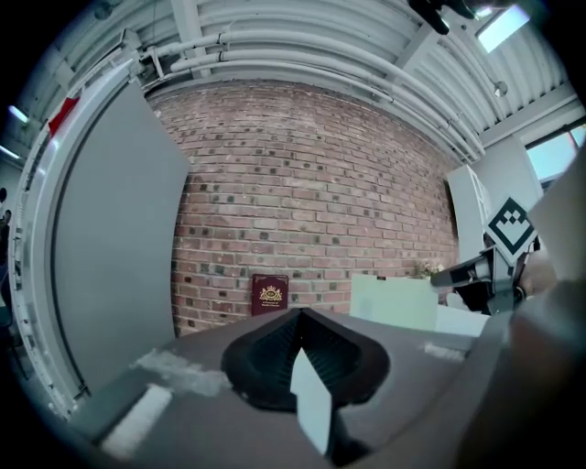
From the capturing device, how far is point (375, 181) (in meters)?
0.78

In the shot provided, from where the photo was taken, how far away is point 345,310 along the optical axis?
65.6 centimetres

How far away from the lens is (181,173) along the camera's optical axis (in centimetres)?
50.3

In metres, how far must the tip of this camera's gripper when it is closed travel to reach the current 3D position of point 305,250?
0.55

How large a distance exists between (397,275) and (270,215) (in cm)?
83.1

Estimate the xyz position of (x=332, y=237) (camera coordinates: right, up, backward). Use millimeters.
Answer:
(185, -1, -691)

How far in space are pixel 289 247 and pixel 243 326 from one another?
58.1 cm

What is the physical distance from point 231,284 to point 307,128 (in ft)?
3.31

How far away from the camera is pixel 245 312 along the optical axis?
581 mm

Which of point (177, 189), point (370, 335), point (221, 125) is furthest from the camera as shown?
point (221, 125)

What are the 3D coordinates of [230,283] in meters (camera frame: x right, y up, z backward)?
(-0.308, -0.214, -0.588)

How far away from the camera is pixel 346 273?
680 millimetres

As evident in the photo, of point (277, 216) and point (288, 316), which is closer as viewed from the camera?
point (288, 316)

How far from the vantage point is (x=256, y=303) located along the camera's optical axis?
551 mm

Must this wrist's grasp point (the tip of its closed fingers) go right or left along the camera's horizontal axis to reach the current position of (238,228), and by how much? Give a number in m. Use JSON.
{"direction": "left", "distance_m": 0.284}

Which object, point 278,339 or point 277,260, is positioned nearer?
point 278,339

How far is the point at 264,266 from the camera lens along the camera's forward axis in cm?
62.4

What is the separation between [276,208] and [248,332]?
2.086 ft

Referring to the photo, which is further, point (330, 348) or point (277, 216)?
point (277, 216)

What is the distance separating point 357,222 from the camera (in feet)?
2.37

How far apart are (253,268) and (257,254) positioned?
72 mm

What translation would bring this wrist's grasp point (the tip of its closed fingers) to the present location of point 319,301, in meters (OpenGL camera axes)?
(0.103, -0.265, -0.531)

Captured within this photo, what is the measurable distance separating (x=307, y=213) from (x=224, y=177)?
475 millimetres

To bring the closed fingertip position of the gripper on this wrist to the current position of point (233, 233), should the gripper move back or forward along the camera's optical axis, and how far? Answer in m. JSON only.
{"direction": "forward", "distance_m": 0.509}

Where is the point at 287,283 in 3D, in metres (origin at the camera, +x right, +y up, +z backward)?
(-0.037, -0.200, -0.581)

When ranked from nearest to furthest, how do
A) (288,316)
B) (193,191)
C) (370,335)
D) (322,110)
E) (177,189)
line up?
(370,335)
(288,316)
(177,189)
(193,191)
(322,110)

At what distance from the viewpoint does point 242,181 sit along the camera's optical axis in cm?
65.4
